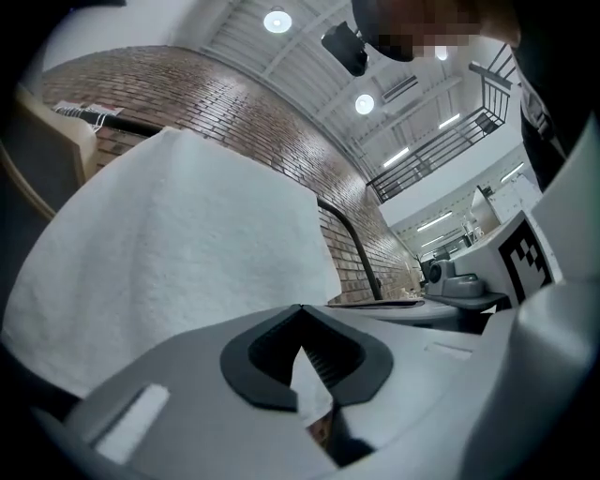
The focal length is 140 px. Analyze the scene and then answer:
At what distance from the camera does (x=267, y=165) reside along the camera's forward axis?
2.281 feet

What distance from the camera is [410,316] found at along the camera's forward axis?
2.33 inches
